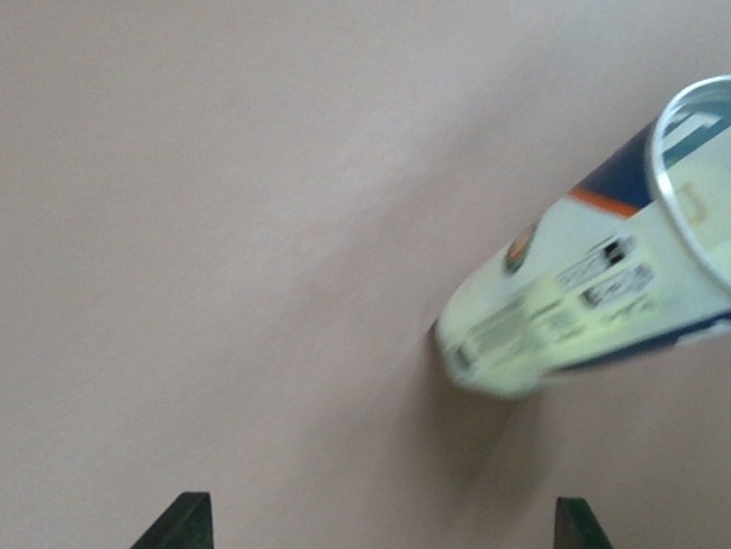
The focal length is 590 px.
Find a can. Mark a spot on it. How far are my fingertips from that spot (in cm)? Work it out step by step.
Where the fingertips would meet: pixel (384, 530), depth ≈ 16.4 cm
Can: pixel (643, 257), depth ≈ 19.5 cm
Forward = object depth - fingertip depth = 19.5 - 16.4 = 3.1 cm
Right of the fingertips ≈ 8.5 cm
Down from the fingertips ≈ -8.0 cm
Total distance = √(forward² + right² + down²) = √(3.1² + 8.5² + (-8.0)²) = 12.1 cm
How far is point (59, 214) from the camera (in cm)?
30.6
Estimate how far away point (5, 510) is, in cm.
26.5
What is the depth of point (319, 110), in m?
0.37
